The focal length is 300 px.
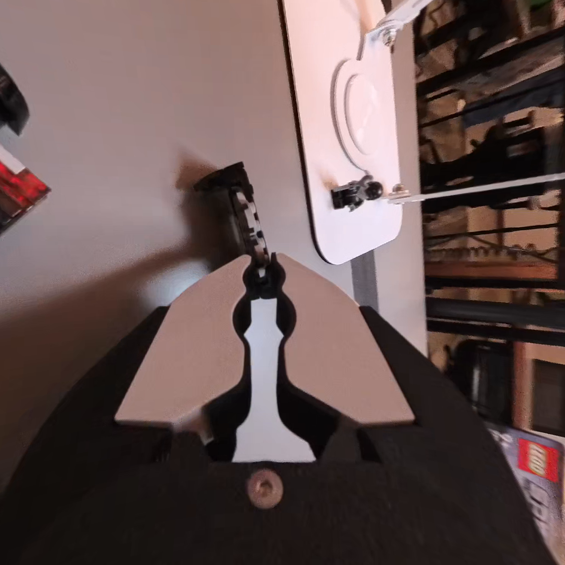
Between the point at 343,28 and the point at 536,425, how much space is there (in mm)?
2700

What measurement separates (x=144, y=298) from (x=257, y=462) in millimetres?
96

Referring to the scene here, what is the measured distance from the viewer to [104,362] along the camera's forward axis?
0.07m

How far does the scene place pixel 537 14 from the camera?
1.56 metres

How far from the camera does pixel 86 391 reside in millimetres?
67

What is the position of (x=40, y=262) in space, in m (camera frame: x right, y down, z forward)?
(-0.084, -0.007, 0.099)

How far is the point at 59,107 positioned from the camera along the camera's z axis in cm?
10.1

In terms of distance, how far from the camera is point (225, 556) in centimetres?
4.3

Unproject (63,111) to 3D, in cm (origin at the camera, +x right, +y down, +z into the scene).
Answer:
(-7.9, -6.2, 10.2)

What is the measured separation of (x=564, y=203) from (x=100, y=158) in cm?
152.2

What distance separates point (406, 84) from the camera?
0.35 m

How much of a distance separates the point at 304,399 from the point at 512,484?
39 mm

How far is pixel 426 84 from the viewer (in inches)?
61.39

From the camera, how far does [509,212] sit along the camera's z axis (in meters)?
4.07

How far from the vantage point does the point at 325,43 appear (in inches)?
8.63

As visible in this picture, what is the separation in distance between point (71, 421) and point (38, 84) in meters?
0.11

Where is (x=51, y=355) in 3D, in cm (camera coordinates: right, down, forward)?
(-8.3, 2.6, 10.2)
